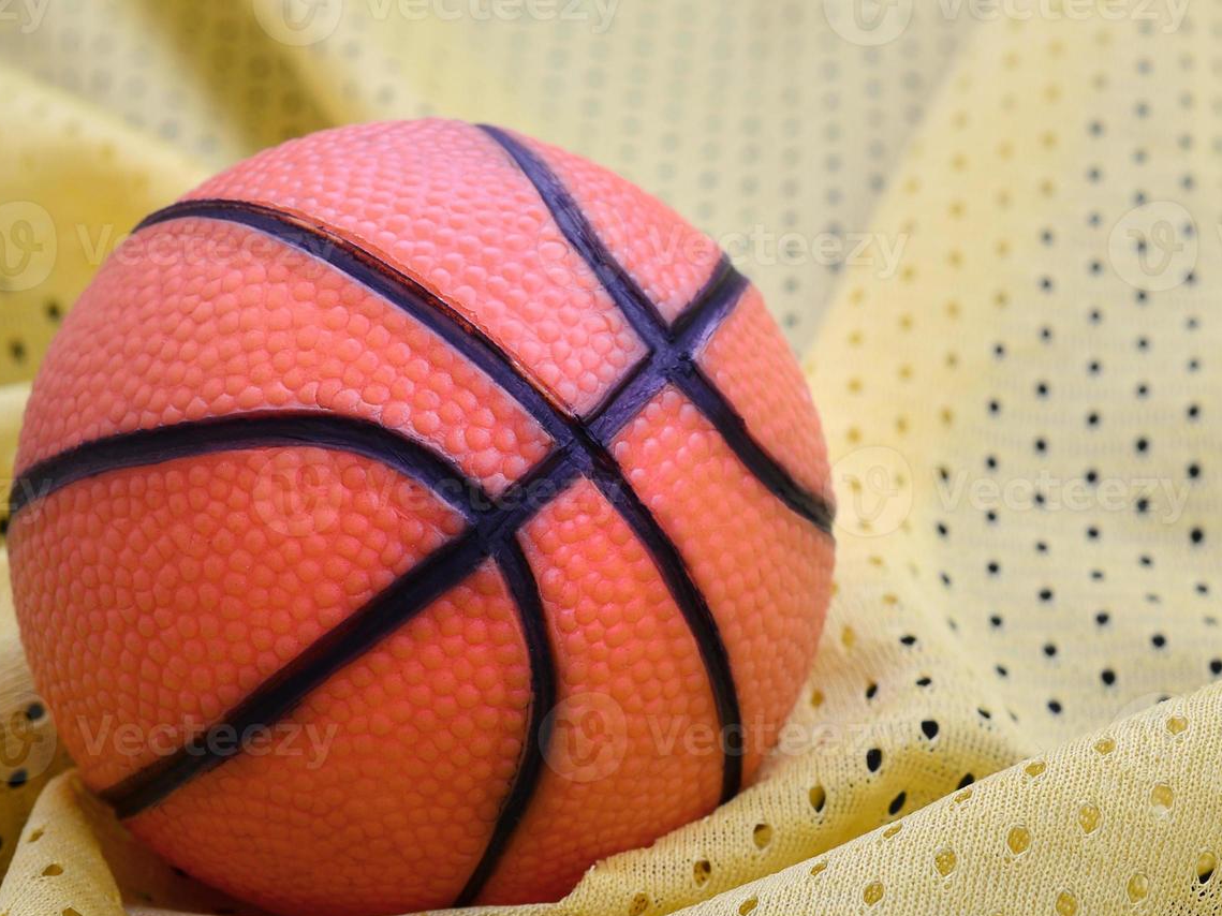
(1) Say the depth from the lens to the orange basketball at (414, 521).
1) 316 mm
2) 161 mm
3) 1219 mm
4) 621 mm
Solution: 2
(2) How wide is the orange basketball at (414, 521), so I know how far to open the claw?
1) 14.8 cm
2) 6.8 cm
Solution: 2
